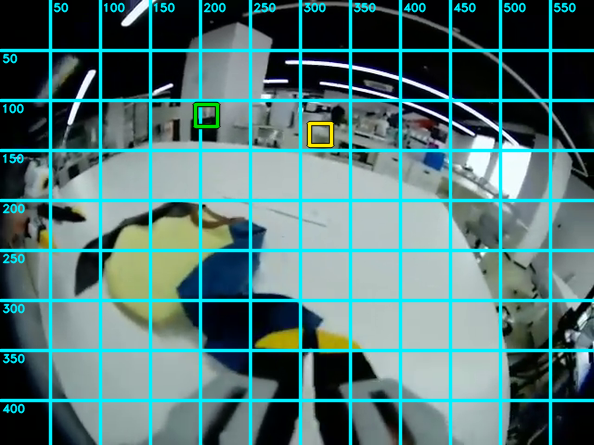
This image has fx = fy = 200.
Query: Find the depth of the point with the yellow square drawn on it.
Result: 215 cm.
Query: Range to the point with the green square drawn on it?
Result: 209 cm.
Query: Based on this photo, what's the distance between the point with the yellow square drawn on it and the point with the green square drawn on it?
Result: 164 cm.
